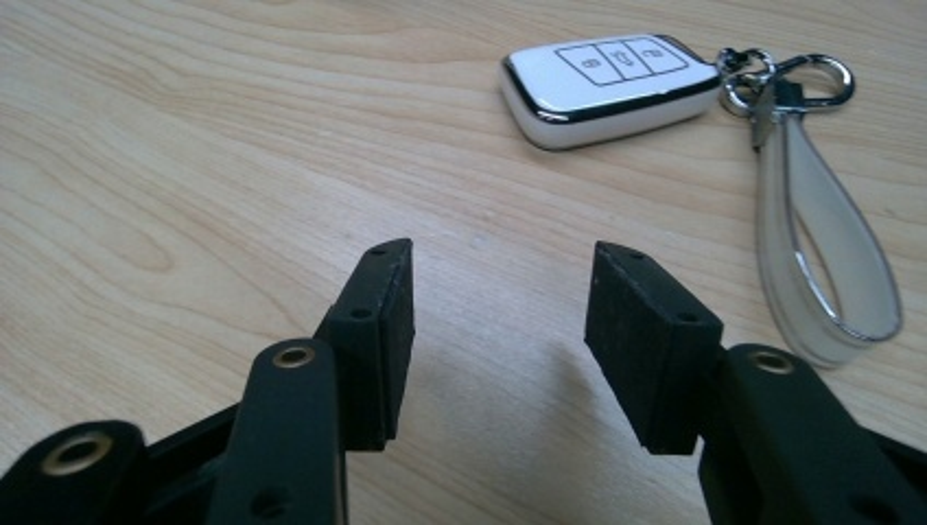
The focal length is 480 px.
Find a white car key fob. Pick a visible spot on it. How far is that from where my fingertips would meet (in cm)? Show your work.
Where the fingertips would meet: pixel (500, 290), depth ≈ 11.2 cm
White car key fob: pixel (600, 90), depth ≈ 14.6 cm
Ahead = object depth − fingertip depth = 14.6 − 11.2 = 3.4 cm
Right of the fingertips ≈ 3.3 cm
Down from the fingertips ≈ -5.9 cm
Total distance = √(ahead² + right² + down²) = √(3.4² + 3.3² + (-5.9)²) = 7.6 cm
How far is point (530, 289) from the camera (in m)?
0.128
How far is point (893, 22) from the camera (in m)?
0.193
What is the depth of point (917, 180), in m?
0.148
